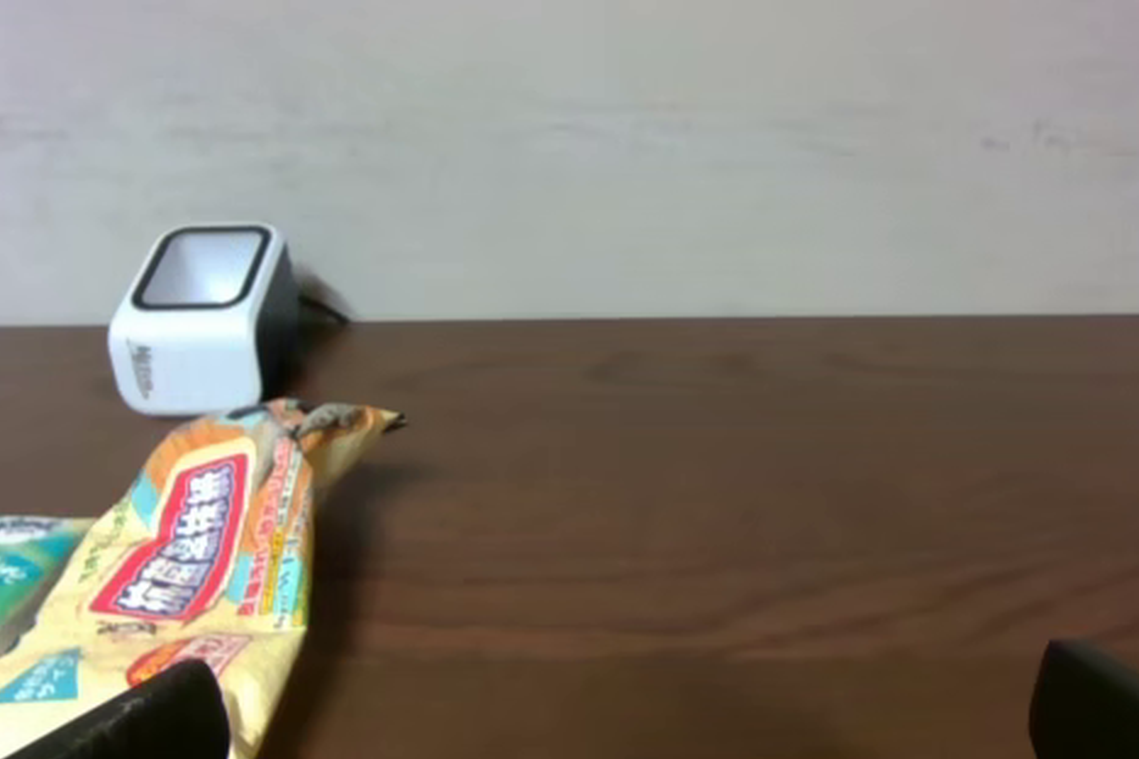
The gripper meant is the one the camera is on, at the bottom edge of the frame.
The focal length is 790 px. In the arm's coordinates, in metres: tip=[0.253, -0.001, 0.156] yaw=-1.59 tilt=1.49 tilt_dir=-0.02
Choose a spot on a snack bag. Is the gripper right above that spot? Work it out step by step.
Snack bag: pixel (184, 586)
Going straight down, the gripper lands: below the picture
Offset right in the picture: about -0.168 m
Offset up in the picture: about 0.172 m
Picture right, in the arm's axes = (cos(yaw), sin(yaw)) = (cos(-1.59), sin(-1.59)) = (-0.019, -1.000)
Picture up, in the arm's axes = (-sin(yaw), cos(yaw)) = (1.000, -0.019)
Move = offset right * picture right + offset up * picture up = -0.168 * (-0.019, -1.000) + 0.172 * (1.000, -0.019) = (0.175, 0.165) m
Target = tip + move = (0.253, -0.001) + (0.175, 0.165) = (0.428, 0.164) m
Distance to move = sqrt(0.175^2 + 0.165^2) = 0.241 m
Lined up (within 0.02 m)? 0.241 >= 0.02, so no
